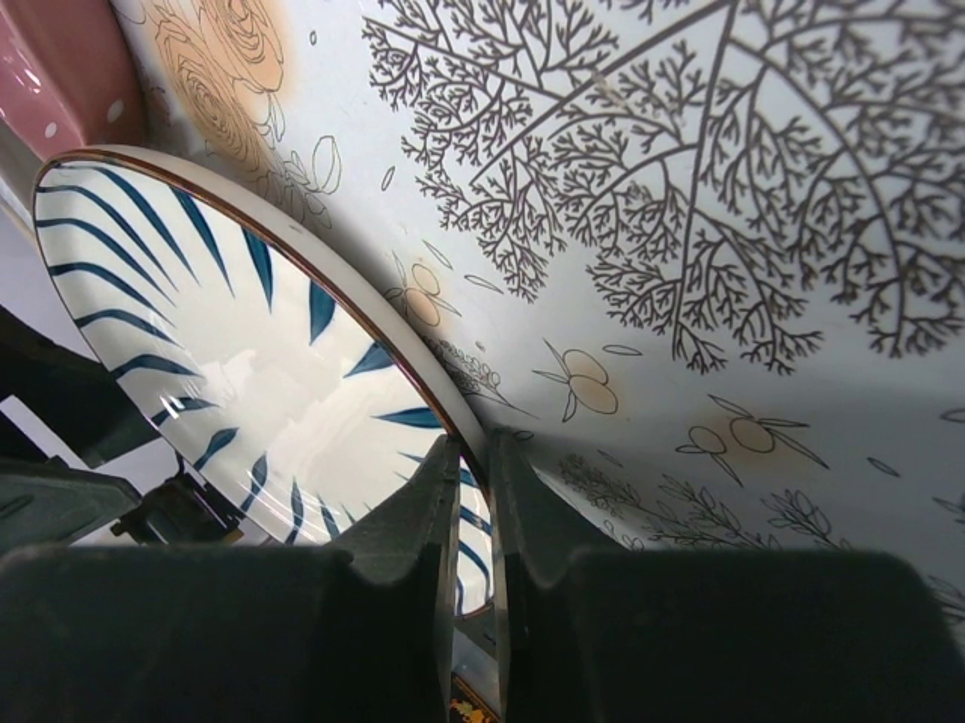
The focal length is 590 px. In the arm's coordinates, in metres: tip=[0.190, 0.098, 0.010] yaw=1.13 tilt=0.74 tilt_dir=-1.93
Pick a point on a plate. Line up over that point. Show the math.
Plate: pixel (246, 339)
Where the gripper would land: (493, 428)
Offset right in the picture ≈ -0.092 m
Offset up in the picture ≈ -0.020 m, ignoring height (the point only appears above the landing spot because of the viewpoint)
Picture right, in the arm's axes = (cos(yaw), sin(yaw)) = (cos(1.13), sin(1.13)) = (0.427, 0.904)
Picture up, in the arm's axes = (-sin(yaw), cos(yaw)) = (-0.904, 0.427)
Move = offset right · picture right + offset up · picture up = -0.092 · (0.427, 0.904) + (-0.020) · (-0.904, 0.427) = (-0.021, -0.092) m
Target = tip + move = (0.190, 0.098) + (-0.021, -0.092) = (0.169, 0.006) m
Length of the move = √((-0.021)² + (-0.092)²) = 0.094 m
Already lined up (within 0.02 m)? 0.094 ≥ 0.02, so no
